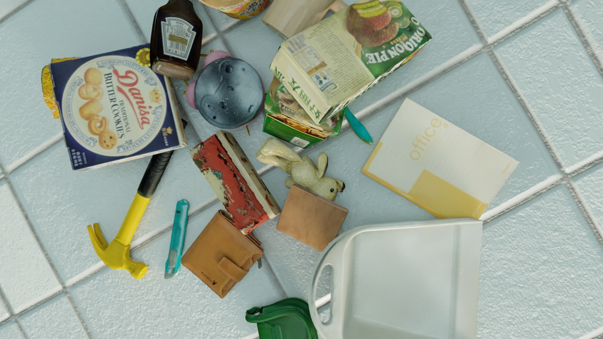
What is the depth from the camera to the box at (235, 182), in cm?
72.3
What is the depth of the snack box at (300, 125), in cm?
67.6
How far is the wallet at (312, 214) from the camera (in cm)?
71.3
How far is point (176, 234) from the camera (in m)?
0.775
